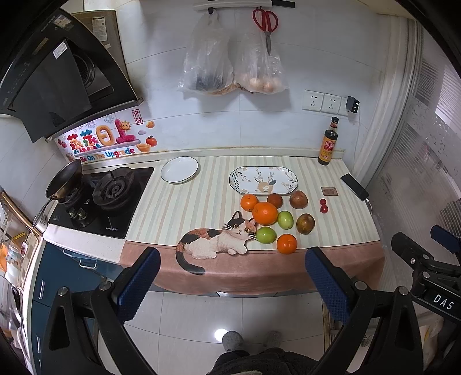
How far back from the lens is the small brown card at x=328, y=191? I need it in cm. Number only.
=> 65.9
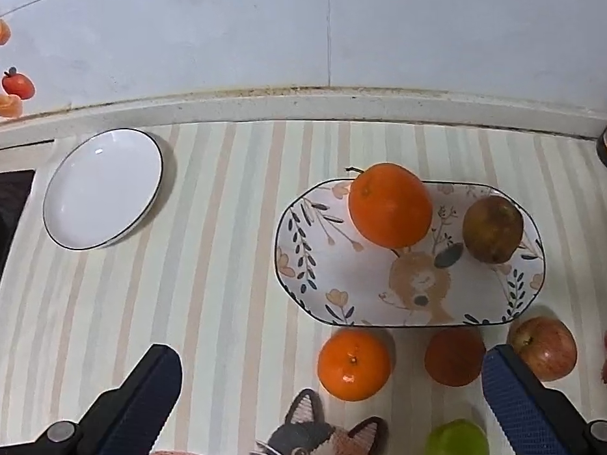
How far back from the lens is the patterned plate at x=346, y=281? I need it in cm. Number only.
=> 38.5
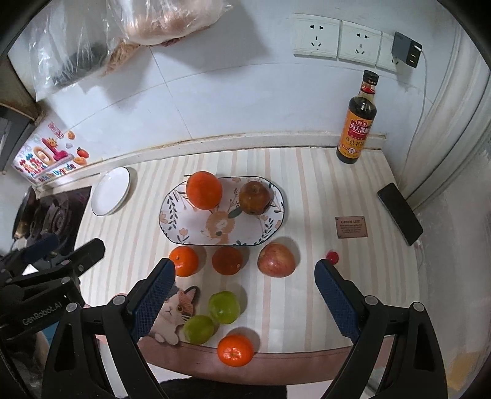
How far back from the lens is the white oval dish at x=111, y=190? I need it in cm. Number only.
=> 49.6
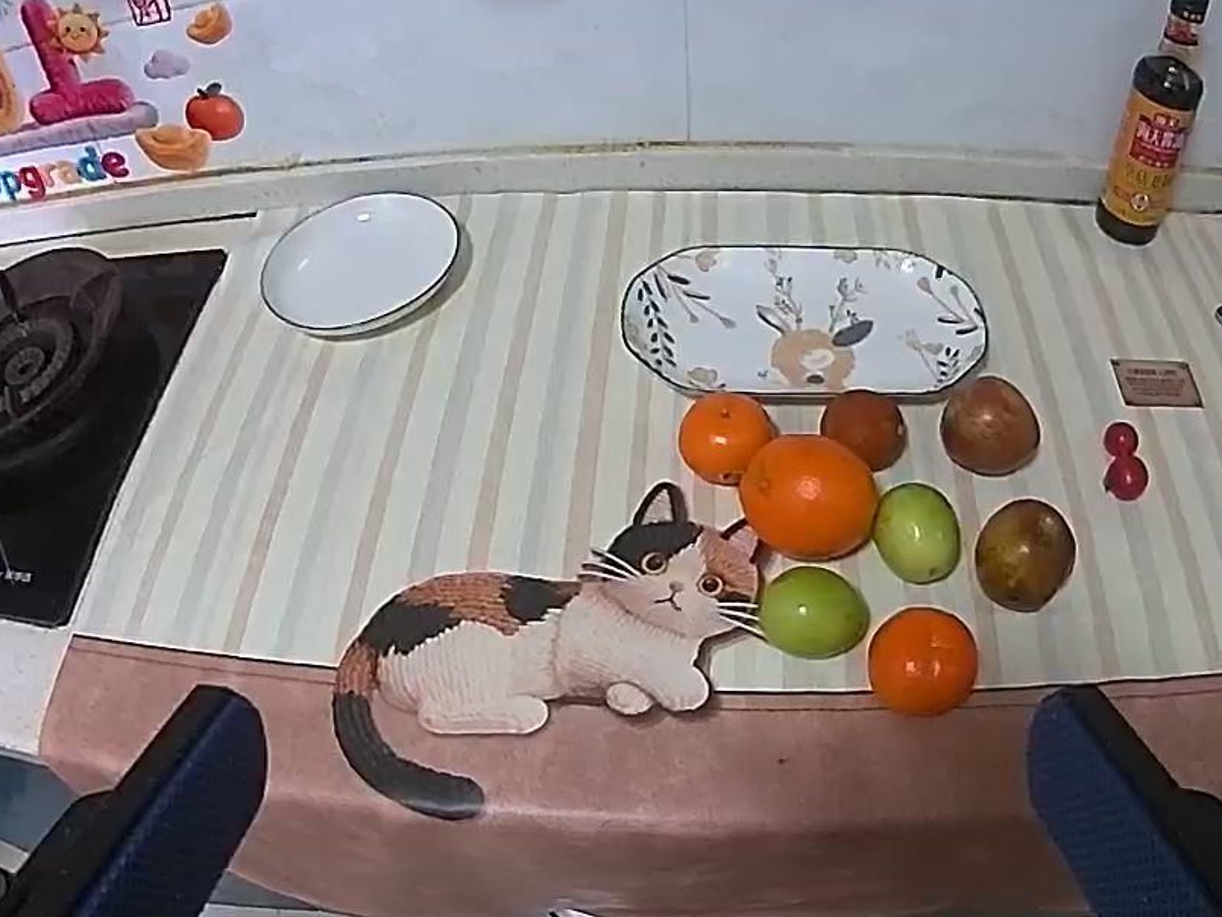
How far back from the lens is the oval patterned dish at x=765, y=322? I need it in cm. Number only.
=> 70.3
